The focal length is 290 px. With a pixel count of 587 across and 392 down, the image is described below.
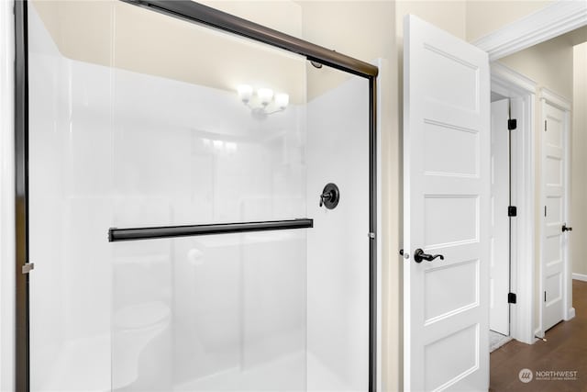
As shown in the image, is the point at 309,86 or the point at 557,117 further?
the point at 557,117

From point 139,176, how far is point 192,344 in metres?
0.89

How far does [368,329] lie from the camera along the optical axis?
1463mm

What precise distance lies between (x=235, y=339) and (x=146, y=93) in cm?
135

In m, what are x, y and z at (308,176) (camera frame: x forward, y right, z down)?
(1.80, 0.09, -0.12)

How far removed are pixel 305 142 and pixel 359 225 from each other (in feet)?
1.99

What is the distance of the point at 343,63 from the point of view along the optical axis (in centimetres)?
125

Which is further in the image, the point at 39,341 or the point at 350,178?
the point at 350,178

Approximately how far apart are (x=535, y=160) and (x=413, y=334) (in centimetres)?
193

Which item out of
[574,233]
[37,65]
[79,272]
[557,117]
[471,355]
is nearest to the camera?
[37,65]

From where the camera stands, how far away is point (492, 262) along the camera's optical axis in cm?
248

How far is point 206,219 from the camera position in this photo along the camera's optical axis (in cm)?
150

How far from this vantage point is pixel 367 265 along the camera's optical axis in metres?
1.49

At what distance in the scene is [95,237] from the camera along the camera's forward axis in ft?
4.37

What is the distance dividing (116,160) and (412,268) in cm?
141

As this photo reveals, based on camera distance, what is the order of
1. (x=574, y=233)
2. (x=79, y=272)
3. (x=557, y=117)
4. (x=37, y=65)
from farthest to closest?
(x=574, y=233) > (x=557, y=117) > (x=79, y=272) > (x=37, y=65)

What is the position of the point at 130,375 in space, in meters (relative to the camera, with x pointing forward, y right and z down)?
(1.35, -0.75, 0.83)

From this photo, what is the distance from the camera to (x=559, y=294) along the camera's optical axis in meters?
2.61

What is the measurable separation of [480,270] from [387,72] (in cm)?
116

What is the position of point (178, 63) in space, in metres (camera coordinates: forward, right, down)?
(1.45, -0.57, -0.65)

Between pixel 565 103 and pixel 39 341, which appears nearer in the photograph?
pixel 39 341

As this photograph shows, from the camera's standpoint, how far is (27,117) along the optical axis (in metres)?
0.82

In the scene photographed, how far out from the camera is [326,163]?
1748mm
